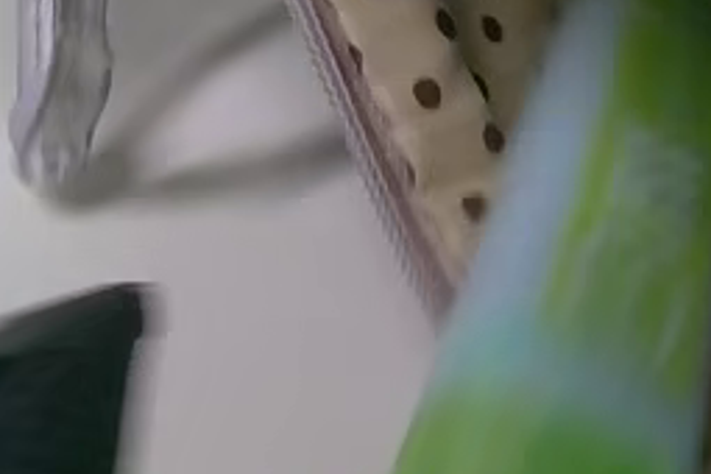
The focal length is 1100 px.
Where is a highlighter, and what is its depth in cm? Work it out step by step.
Pixel: (559, 441)
Edge pixels: (431, 390), (699, 457)
Size in the image = √((699 − 431)² + (457 − 390)²) = 276 px
Physical size ≈ 2.3 cm
Depth = focal length × physical size / size in the image = 1100 × 2.3 / 276 = 9.2 cm
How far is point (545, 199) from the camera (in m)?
0.10
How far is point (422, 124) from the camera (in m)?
0.11
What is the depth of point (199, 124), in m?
0.17
